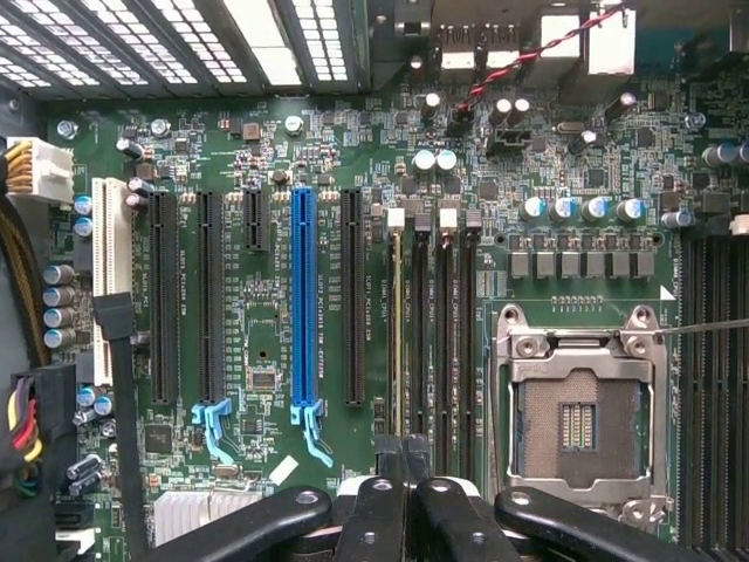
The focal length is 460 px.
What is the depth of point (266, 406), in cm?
20.1
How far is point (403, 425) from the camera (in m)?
0.20
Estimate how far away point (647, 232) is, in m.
0.20
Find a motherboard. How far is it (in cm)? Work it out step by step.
Position in the image: (349, 269)
Opposite edges: (55, 329), (679, 305)
Size in pixels = √((679 − 55)² + (329 − 305)²) = 624 px
Actual size ≈ 26.9 cm
Distance from the camera = focal length × actual size ÷ size in pixels = 460 × 26.9 ÷ 624 = 19.8 cm
